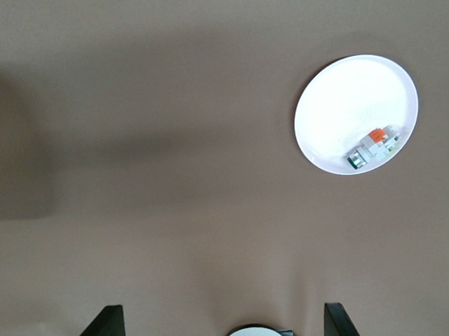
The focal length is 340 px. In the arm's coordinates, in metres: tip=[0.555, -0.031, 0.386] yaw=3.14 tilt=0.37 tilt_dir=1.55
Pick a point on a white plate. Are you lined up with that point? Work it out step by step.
White plate: pixel (362, 93)
Where the gripper would land: (237, 104)
Error right in the image ≈ 0.186 m
Error up in the image ≈ 0.015 m
Image right, in the arm's axes = (cos(yaw), sin(yaw)) = (cos(3.14), sin(3.14)) = (-1.000, 0.002)
Image up, in the arm's axes = (-sin(yaw), cos(yaw)) = (-0.002, -1.000)
Move = error right × image right + error up × image up = 0.186 × (-1.000, 0.002) + 0.015 × (-0.002, -1.000) = (-0.186, -0.015) m
Target = tip + move = (0.555, -0.031) + (-0.186, -0.015) = (0.369, -0.046) m
Distance to move = √((-0.186)² + (-0.015)²) = 0.187 m
Lined up (within 0.02 m)? 0.187 ≥ 0.02, so no
